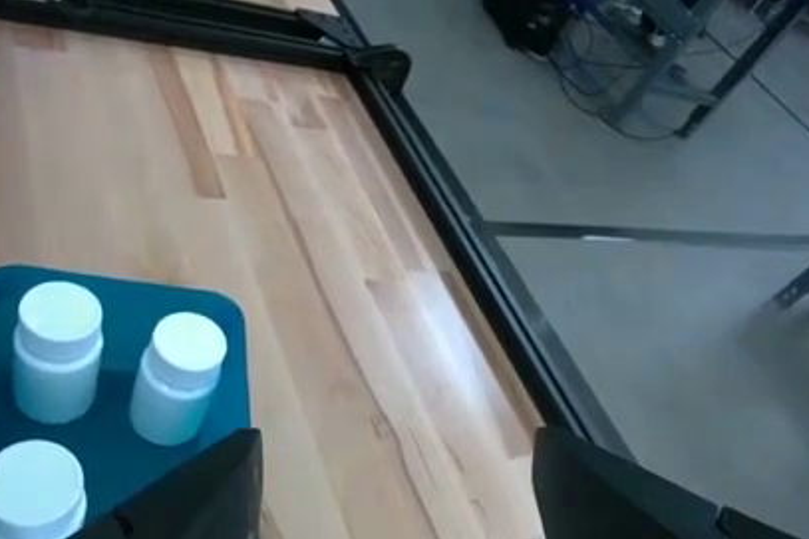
If horizontal pixel positions are counted from the image's right edge, is the bottle near (177, 382)'s value smaller or larger than the gripper's?
Answer:
Larger.
Hit the bottle near (177, 382) from its right side, as seen in the image: would it move toward the picture's middle?
Answer:
No.
Suppose I mirror this picture across its vertical axis. Would the round white cap near (62, 315) then appear on the right or left?
Answer:
Right.
